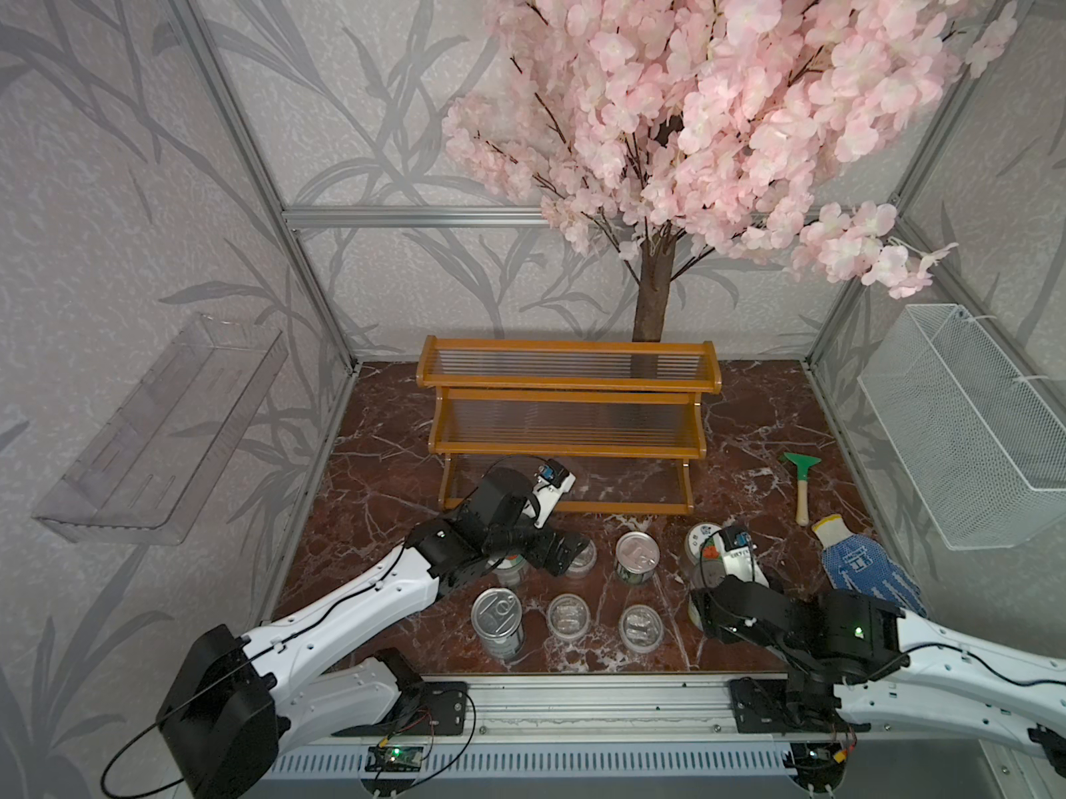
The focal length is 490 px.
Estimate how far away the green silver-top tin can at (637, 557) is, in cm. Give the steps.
Real size ~ 8.7 cm
Endpoints: (637, 531), (637, 583)
Apparent size = 583 - 531 = 52 px
Depth = focal length * real size / apparent size = 490 * 8.7 / 52 = 82.0 cm
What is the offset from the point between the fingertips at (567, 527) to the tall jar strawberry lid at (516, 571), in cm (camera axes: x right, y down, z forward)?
-8.7, 8.4, 3.4
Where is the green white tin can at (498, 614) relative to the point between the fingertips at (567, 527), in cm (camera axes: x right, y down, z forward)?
-10.6, 11.8, -5.5
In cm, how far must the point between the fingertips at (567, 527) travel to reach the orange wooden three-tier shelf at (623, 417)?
40.0
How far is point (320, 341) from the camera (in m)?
1.15
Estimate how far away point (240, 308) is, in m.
0.88
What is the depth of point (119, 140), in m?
0.63
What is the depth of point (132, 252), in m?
0.65
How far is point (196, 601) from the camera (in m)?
0.77
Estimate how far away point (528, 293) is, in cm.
113.4
